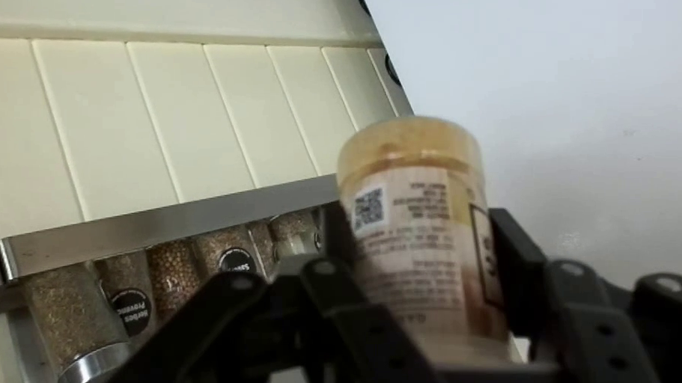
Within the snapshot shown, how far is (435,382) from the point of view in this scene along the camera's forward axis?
8.3cm

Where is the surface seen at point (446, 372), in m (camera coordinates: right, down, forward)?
(0.018, 0.032, 0.098)

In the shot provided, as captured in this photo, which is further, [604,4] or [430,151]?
[604,4]

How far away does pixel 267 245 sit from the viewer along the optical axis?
47.5 centimetres

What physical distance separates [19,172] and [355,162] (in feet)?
1.19

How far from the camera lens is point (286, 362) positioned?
0.396ft

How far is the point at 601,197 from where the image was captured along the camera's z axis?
22.88 inches

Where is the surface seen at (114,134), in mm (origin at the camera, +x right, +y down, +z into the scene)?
(-203, -51, 481)

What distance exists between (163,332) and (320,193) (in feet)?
1.23

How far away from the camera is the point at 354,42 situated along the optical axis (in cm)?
74.1

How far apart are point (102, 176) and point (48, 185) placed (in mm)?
44

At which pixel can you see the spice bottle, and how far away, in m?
(418, 236), 0.139 m

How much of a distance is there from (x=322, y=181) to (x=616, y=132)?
30.8 centimetres

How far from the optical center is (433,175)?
147 mm

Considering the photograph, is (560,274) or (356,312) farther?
(560,274)

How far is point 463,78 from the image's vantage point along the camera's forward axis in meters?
0.67

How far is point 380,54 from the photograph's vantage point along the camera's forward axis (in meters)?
0.79

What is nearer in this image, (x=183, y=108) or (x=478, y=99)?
(x=183, y=108)
